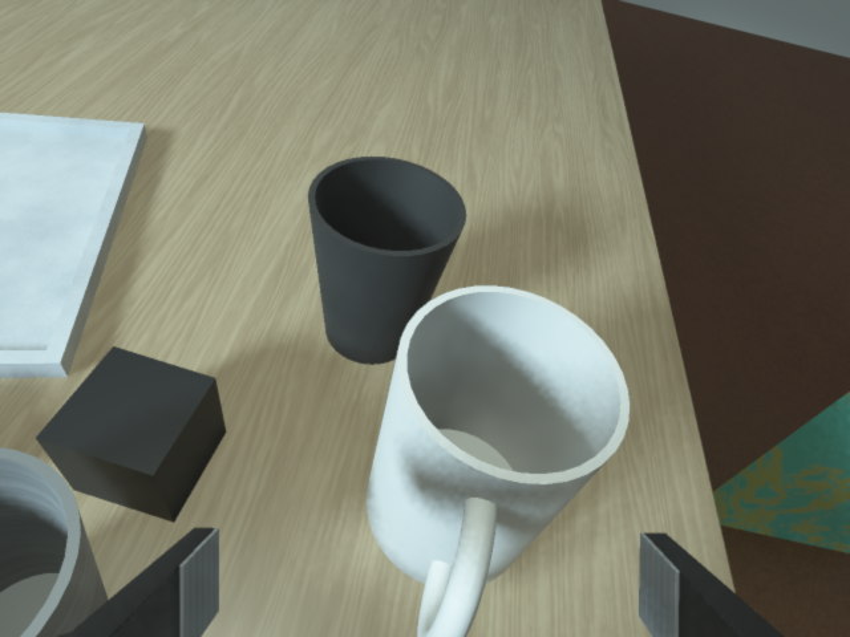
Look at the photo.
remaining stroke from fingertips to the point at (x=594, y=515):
14.0 cm
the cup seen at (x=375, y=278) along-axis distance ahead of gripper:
11.5 cm
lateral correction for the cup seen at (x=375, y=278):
left
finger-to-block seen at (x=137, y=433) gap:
13.5 cm
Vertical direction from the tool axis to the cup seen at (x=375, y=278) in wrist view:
up
